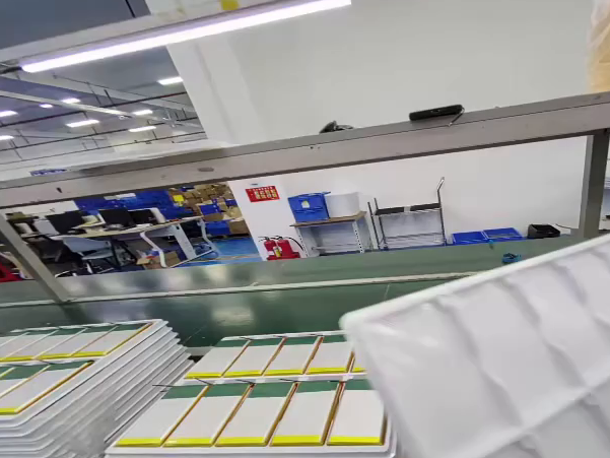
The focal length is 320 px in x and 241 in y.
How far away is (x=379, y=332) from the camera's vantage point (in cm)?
18.9

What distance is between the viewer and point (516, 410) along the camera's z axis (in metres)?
0.16

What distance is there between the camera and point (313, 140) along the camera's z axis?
1.898ft

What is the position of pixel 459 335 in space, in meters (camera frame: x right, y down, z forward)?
(0.106, 0.098, 0.193)

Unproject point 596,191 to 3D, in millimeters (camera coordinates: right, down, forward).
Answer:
(824, -158, 771)

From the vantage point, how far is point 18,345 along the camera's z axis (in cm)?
80.7

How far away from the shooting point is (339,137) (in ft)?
1.85

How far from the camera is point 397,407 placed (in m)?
0.17

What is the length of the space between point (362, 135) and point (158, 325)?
0.65m

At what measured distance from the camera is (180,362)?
29.43 inches

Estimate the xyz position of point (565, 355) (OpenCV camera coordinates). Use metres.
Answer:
(0.202, 0.129, 0.190)

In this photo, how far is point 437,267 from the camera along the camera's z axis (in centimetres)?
161.5

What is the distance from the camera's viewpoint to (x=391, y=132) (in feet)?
1.75
